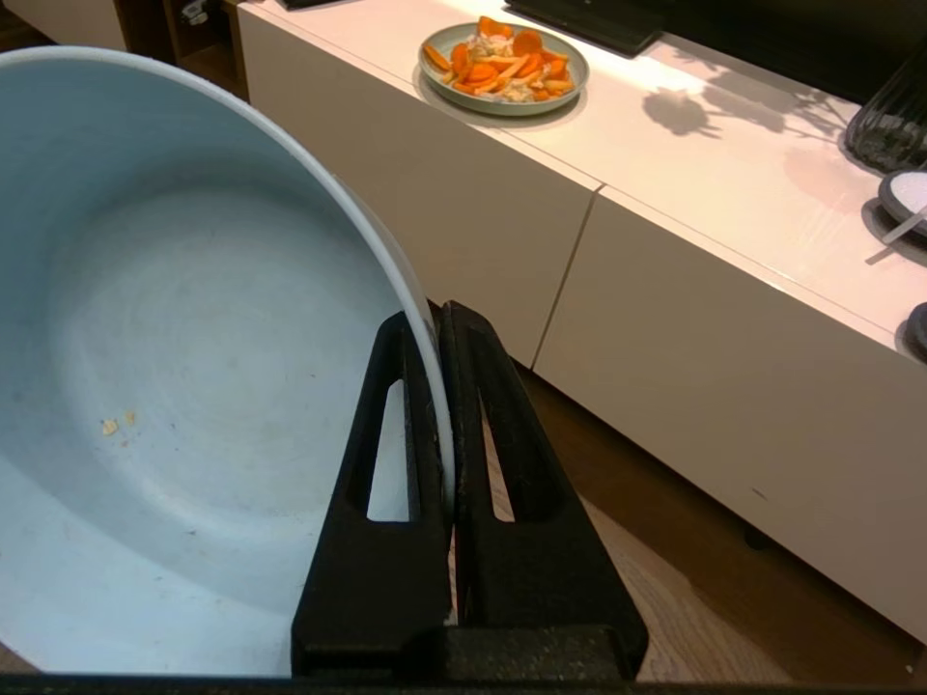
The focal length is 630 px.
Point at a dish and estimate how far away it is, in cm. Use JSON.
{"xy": [503, 69], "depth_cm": 72.0}
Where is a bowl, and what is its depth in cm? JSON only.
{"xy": [461, 32], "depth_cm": 77.1}
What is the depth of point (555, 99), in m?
0.680
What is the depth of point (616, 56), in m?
0.797
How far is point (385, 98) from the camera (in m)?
0.754
